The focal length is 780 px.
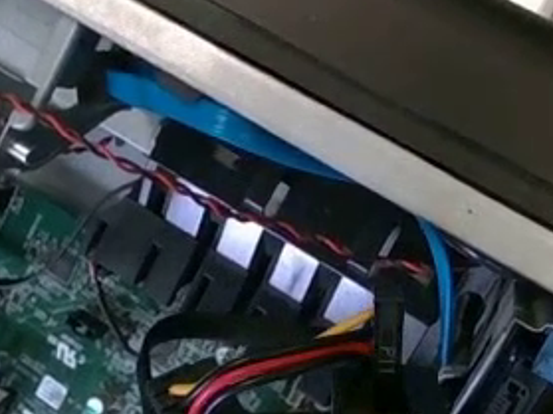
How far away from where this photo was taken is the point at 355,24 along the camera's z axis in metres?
0.162

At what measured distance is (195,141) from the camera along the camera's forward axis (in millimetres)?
250

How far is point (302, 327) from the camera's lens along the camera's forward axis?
249mm

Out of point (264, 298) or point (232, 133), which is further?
point (264, 298)

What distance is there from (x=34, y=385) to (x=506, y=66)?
289 mm

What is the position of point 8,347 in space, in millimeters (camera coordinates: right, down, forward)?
(-124, 65, 372)

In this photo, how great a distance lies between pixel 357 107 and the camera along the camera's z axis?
0.163 metres

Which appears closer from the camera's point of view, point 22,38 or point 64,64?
point 64,64

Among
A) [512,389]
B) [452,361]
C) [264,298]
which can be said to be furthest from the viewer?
[264,298]

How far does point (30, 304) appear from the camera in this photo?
14.47 inches

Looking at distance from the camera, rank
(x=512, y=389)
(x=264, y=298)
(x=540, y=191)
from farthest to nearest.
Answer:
(x=264, y=298) > (x=512, y=389) > (x=540, y=191)

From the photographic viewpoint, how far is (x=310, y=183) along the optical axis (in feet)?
0.769

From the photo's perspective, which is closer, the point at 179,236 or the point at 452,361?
the point at 452,361

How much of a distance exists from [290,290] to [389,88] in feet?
0.340

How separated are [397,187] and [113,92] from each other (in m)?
0.087

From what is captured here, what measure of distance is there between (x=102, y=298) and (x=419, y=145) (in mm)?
217

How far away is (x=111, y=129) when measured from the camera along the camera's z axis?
0.859 feet

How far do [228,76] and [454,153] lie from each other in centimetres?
5.2

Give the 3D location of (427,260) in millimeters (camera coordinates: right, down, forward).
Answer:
(44, 16, 226)

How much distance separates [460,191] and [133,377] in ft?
0.768

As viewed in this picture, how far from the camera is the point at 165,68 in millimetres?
177

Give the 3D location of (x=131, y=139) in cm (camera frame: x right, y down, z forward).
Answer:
(-4.7, -2.2, 26.0)

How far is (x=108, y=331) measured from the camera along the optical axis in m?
0.354
